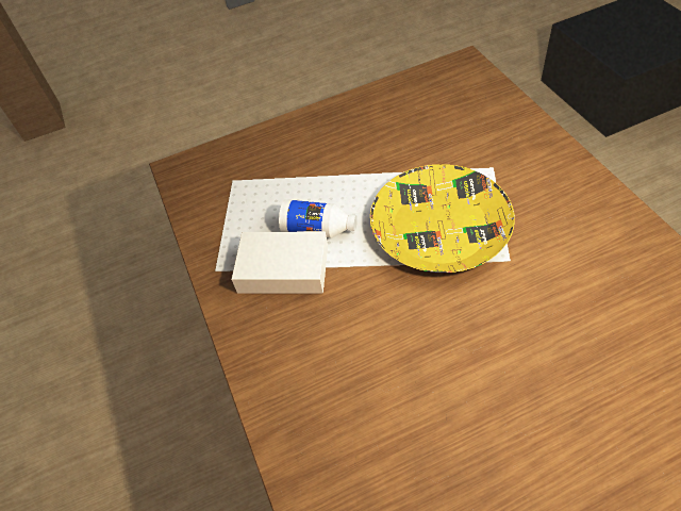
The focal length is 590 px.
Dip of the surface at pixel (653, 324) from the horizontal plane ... 0 deg
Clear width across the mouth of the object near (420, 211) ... 0.26 metres
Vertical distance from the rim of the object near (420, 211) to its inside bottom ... 0.03 metres
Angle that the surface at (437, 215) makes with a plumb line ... 90 deg
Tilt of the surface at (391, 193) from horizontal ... 38 deg
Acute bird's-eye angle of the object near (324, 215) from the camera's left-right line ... 12 deg
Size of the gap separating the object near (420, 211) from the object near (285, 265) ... 0.08 metres
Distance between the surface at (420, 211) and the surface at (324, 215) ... 0.20 metres
